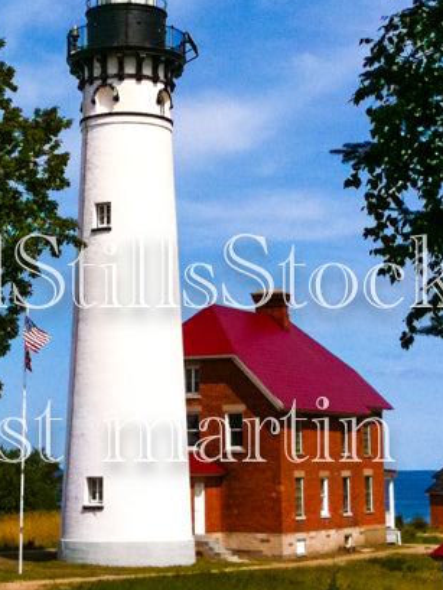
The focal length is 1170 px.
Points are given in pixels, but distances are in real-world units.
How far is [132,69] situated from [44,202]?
18146 millimetres

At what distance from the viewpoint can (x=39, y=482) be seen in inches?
2219

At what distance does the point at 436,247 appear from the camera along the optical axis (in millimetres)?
9469

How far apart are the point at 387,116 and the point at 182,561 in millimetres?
32583

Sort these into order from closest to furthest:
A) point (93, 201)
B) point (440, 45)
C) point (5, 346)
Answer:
point (440, 45), point (5, 346), point (93, 201)

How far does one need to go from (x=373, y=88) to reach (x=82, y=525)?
3180 centimetres

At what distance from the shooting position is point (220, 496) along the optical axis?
150 ft

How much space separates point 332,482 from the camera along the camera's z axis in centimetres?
4965

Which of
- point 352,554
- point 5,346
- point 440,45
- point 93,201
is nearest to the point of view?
point 440,45

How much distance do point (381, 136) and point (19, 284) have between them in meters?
14.3

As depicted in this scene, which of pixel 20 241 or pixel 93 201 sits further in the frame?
pixel 93 201

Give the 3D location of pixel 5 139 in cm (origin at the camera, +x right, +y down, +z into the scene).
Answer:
(-422, -303, 2255)

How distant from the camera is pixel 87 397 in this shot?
39687 millimetres

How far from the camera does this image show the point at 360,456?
174 ft

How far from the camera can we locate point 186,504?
132 feet

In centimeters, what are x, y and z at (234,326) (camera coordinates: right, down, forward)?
(51, 124, 4864)

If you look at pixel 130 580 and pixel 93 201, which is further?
pixel 93 201

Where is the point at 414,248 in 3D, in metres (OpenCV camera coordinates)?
(1.68, -0.41, 10.39)

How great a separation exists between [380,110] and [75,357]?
3219 centimetres

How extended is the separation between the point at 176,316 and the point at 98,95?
8.12 meters

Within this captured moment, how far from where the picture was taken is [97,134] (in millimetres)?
40321

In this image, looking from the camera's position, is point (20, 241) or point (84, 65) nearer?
point (20, 241)

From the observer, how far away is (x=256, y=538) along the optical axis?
1761 inches
